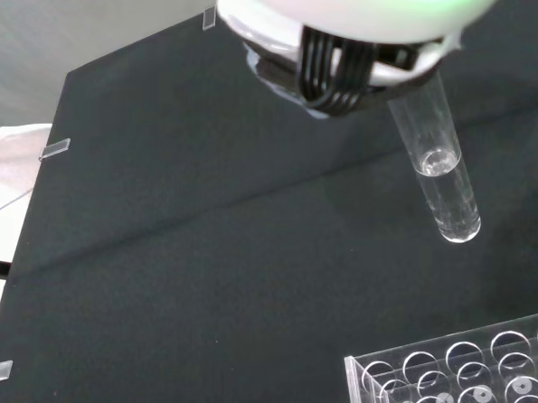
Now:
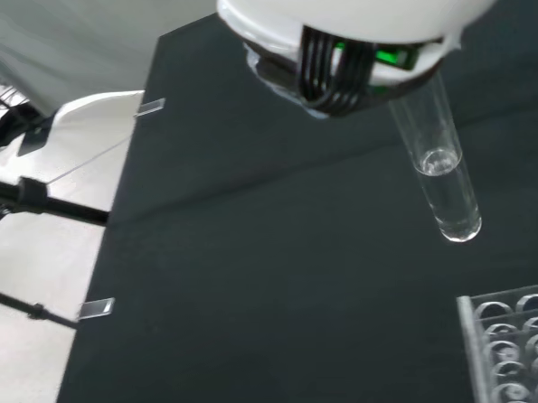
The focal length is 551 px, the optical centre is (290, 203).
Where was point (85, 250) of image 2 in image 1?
hidden
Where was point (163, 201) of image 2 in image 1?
[66, 251]
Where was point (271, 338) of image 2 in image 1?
[173, 400]
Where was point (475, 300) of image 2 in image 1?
[364, 359]
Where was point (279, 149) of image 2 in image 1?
[186, 190]
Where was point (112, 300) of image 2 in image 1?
[10, 363]
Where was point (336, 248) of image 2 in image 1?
[241, 297]
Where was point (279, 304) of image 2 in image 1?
[182, 362]
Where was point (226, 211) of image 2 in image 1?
[131, 260]
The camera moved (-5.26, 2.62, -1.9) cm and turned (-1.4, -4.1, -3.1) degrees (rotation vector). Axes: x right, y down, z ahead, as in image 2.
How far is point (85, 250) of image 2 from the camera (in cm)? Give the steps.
Match in image 1: hidden, so can't triangulate
Depth by eye ≈ 173.5 cm
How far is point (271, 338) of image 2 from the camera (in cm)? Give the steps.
Match in image 1: (173, 400)
Lens distortion: small
Without the rotation = (173, 400) rotated by (1.4, 4.1, 3.1) degrees = (205, 377)
Shift in x = 205 - 271 = -66 px
Pixels from centre = 205 - 290 = -85 px
Depth = (focal length · move right - pixels from centre · move ahead) / shift = (551 · (-5.26) - (-85) · (-1.9)) / (-66) = (-2898.26 - 161.5) / (-66) = -3059.76 / (-66) = 46.4 cm
